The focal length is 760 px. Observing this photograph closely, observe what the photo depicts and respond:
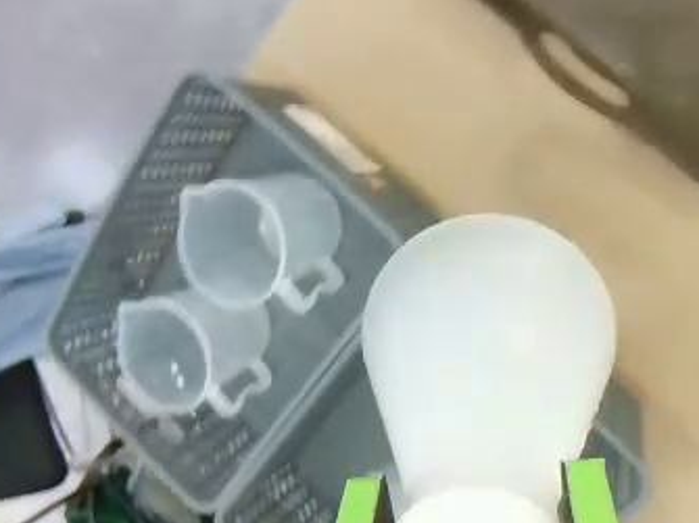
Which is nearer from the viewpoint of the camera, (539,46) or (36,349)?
(539,46)

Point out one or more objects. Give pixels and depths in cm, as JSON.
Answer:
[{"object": "flask", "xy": [489, 340], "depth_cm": 18.6}]

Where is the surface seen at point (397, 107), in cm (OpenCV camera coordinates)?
(3.8, -12.8, 61.6)

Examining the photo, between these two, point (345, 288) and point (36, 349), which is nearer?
point (345, 288)

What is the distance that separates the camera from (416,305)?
20.6 cm

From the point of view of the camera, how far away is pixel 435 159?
24.12 inches

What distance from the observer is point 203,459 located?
0.663m

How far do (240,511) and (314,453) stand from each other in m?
0.099

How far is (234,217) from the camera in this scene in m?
0.624

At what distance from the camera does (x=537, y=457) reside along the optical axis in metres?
0.148

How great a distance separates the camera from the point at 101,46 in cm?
187.9

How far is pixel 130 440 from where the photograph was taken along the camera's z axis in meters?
0.635

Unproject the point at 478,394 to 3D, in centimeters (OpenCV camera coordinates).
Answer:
(2.9, 3.0, 16.8)

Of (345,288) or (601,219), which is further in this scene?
(345,288)

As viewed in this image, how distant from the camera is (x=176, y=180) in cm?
64.6

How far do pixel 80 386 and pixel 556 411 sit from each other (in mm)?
570

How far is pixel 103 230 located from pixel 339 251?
20.1cm

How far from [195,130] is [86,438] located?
1727 millimetres
